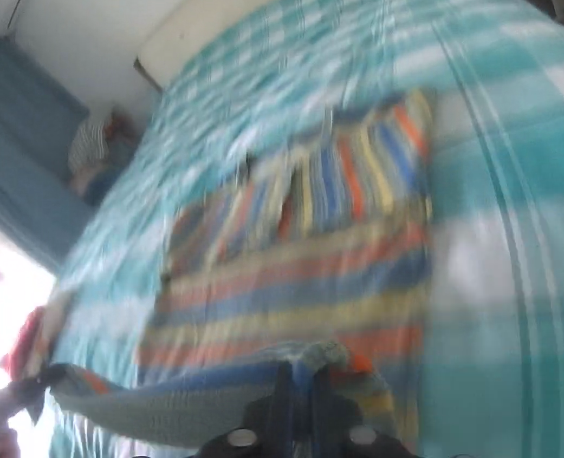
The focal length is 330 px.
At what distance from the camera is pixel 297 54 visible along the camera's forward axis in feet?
3.064

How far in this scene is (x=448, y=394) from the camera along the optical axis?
0.487 feet

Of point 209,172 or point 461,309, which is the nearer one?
point 461,309

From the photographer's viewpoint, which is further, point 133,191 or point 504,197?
point 133,191

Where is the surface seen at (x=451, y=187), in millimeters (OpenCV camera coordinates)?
(130, -36, 235)

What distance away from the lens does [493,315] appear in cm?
15.9

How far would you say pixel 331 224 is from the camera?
0.298 metres

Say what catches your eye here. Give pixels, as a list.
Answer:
- hem [164, 400]

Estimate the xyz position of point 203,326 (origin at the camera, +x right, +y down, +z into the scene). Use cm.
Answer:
(-8.2, 9.9, 32.8)

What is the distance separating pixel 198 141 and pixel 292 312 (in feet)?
2.436

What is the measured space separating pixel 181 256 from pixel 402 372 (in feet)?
1.195

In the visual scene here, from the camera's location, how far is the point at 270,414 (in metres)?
0.076

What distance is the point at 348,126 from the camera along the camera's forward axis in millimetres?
378

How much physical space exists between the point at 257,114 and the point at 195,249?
0.349 m

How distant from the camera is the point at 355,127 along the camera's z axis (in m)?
0.369

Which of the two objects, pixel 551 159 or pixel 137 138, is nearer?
pixel 551 159

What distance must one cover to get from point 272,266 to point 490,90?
0.929 ft

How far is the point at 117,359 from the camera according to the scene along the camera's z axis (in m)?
0.421
